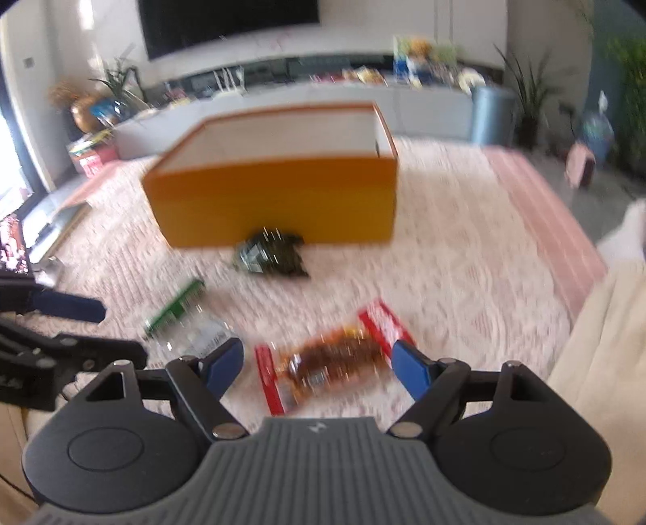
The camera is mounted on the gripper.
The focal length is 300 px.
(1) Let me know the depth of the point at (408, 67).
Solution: Around 1453 millimeters.
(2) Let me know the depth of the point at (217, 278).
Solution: Around 349 millimeters.
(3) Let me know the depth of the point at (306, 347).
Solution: Around 262 millimeters.
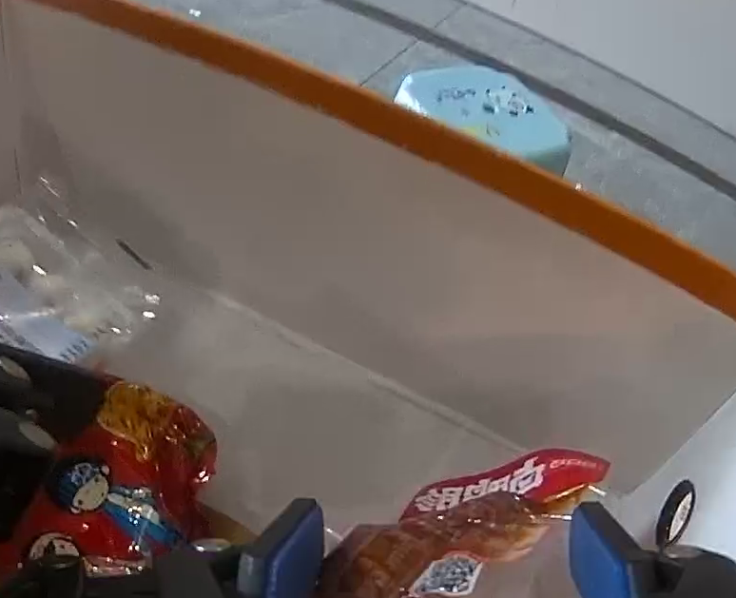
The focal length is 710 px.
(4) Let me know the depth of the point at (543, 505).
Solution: Around 143 millimeters.
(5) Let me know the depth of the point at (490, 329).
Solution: Around 228 millimeters.
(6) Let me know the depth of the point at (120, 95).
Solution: Around 234 millimeters.
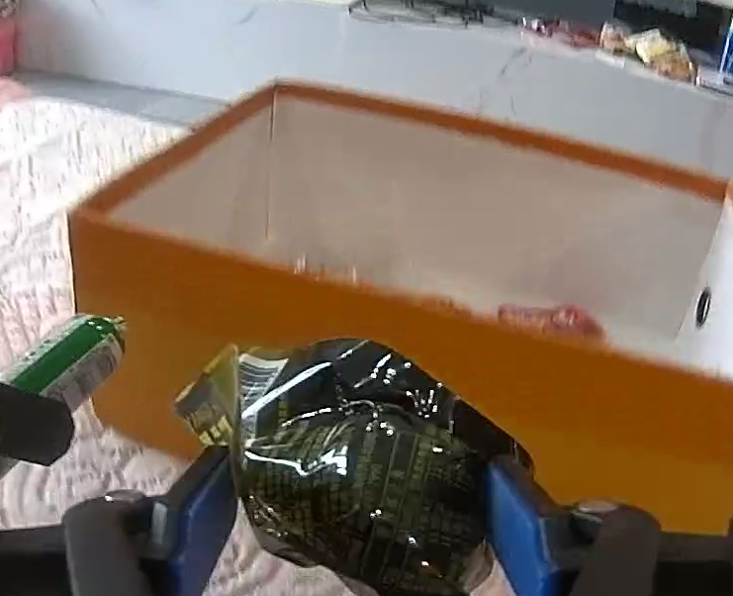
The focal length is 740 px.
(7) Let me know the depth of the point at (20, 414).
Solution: Around 162 millimeters.
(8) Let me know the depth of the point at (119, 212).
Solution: Around 317 millimeters.
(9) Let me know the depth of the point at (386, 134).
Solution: Around 443 millimeters.
